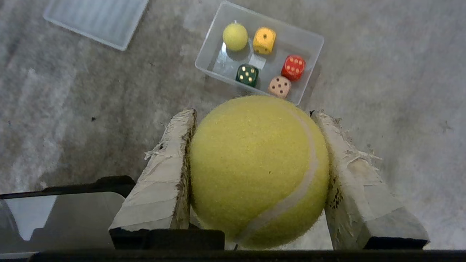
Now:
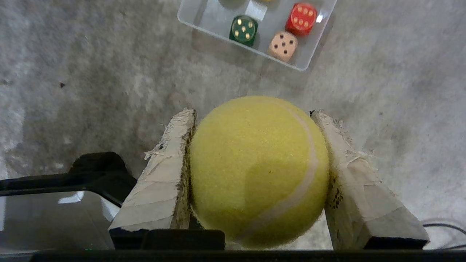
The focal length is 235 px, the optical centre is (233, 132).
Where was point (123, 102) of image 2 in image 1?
[143, 133]
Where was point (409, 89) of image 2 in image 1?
[391, 124]
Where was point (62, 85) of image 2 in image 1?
[93, 119]
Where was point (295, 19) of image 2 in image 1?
[288, 67]
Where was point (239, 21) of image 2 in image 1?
[243, 68]
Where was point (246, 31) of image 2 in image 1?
[249, 75]
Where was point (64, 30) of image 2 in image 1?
[103, 76]
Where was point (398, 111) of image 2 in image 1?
[384, 143]
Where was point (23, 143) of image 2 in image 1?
[50, 170]
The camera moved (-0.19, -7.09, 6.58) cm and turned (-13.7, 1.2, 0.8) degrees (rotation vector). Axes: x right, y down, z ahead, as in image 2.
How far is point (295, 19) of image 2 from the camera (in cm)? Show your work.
In image 1: (288, 67)
Lens distortion: small
With the camera's turn undone = (288, 67) rotated by (13.7, -1.2, -0.8) degrees = (287, 1)
Shift in y = 1 - 19 = -18 px
Pixels from centre = 1 - 132 = -131 px
Depth = (focal length * move down - pixels from centre * move ahead) / shift = (235 * (-7.09) - (-131) * 6.58) / (-18) = (-1666.15 - (-861.98)) / (-18) = -804.17 / (-18) = 44.7 cm
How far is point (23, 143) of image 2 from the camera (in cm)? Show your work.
In image 1: (50, 170)
Lens distortion: small
With the camera's turn undone = (50, 170) rotated by (13.7, -1.2, -0.8) degrees = (44, 116)
Shift in y = 116 - 143 = -27 px
Pixels from centre = 116 - 132 = -16 px
Depth = (focal length * move down - pixels from centre * move ahead) / shift = (235 * (-7.09) - (-16) * 6.58) / (-27) = (-1666.15 - (-105.28)) / (-27) = -1560.87 / (-27) = 57.8 cm
